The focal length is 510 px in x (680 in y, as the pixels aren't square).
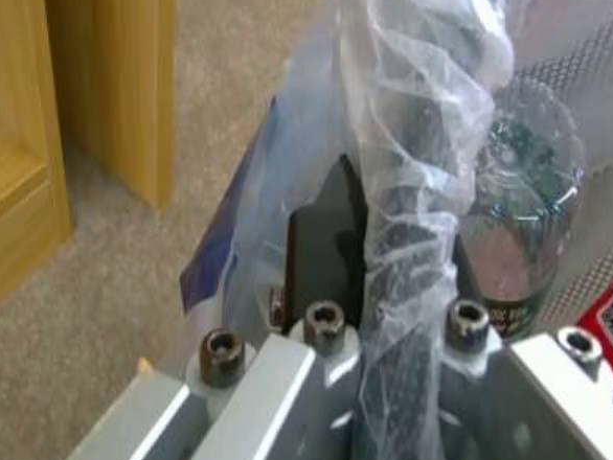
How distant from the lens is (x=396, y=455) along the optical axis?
9.7cm

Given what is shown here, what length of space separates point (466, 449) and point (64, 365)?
0.460 m

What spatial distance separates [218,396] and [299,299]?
0.025 m

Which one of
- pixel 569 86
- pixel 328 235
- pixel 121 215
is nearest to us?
pixel 328 235

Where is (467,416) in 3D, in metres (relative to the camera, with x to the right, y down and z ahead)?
(0.031, 0.027, 0.099)

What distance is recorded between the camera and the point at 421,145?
108 millimetres

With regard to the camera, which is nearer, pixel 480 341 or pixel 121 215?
pixel 480 341

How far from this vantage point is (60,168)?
0.486 meters

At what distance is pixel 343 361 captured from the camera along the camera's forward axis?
98 mm

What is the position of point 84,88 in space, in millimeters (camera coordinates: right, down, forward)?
(-237, -114, 541)

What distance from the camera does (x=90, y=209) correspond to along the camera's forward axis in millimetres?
569

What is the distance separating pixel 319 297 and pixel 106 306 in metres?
0.460

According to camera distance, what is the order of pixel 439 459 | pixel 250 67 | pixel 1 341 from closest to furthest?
1. pixel 439 459
2. pixel 1 341
3. pixel 250 67

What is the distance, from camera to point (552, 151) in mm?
190

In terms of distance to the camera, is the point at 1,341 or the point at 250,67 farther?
the point at 250,67

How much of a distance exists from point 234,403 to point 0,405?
45.2cm

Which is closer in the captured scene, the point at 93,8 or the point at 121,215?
the point at 93,8

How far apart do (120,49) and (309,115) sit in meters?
0.381

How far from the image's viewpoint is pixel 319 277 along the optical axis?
0.113 meters

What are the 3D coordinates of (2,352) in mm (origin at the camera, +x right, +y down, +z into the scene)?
(-276, 84, 468)

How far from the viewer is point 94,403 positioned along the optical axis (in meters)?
0.466

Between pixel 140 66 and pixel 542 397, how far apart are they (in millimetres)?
469

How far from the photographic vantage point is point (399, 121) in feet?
0.365
